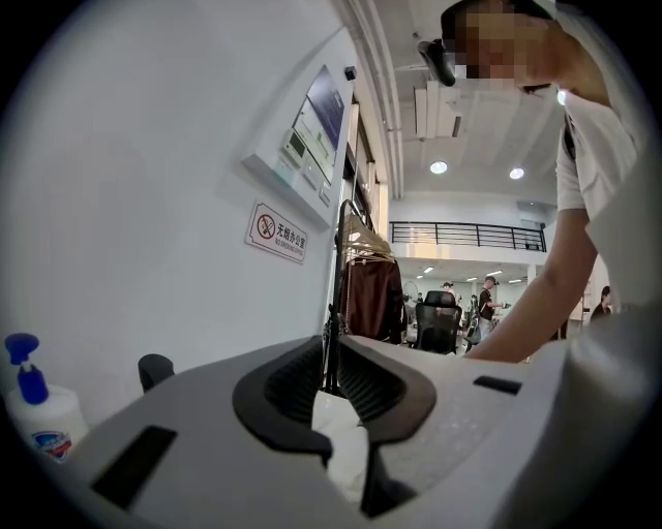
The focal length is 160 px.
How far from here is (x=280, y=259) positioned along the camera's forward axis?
452 millimetres

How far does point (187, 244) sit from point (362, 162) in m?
4.064

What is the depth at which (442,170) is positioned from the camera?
402.4 centimetres

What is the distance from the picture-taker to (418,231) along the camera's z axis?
509.2 centimetres

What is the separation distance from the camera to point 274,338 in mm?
417

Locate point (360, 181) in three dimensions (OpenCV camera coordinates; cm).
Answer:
(49.3, -121.6, 226.5)

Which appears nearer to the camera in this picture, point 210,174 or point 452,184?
point 210,174

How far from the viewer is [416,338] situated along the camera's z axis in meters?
1.512

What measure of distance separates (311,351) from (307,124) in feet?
2.102

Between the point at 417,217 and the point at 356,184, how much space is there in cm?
417.6

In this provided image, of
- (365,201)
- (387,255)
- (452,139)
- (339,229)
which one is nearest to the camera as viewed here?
(339,229)

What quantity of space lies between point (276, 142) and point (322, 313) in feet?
2.115

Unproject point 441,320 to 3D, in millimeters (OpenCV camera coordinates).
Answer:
(1245, 689, 1447)

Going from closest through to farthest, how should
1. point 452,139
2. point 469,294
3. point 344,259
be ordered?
point 344,259 < point 452,139 < point 469,294

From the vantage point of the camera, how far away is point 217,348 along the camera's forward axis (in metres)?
0.259

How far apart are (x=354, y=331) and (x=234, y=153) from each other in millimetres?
1316

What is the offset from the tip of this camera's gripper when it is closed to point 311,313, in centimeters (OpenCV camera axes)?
(-7.6, 16.4, 48.8)

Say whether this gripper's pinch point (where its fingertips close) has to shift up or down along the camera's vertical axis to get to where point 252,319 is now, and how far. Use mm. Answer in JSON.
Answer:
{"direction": "down", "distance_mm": 99}

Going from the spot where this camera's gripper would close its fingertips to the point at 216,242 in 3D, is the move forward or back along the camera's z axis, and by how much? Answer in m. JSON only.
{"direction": "forward", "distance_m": 0.162}

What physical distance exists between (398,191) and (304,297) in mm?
6061

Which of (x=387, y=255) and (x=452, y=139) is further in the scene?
(x=452, y=139)

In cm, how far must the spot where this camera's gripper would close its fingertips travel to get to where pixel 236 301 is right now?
30.0

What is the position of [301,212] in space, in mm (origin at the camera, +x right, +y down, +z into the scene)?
(-96, -164, 529)

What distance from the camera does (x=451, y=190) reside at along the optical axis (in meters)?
4.668

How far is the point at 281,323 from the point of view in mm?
449

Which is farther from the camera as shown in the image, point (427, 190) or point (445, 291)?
point (427, 190)

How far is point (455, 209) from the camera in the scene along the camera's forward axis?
4.537m
